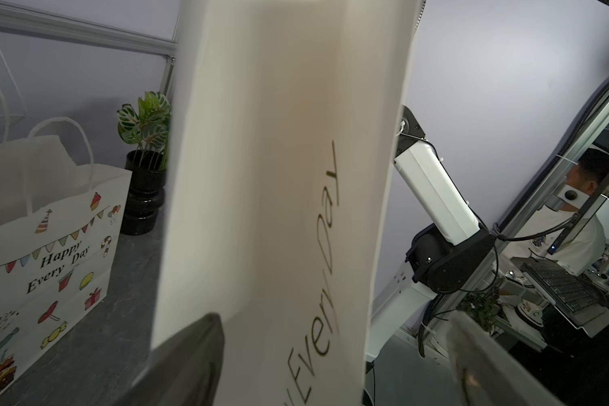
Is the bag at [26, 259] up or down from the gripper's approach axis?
down
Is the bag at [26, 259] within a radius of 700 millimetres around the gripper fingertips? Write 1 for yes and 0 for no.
1
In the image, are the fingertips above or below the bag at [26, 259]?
below
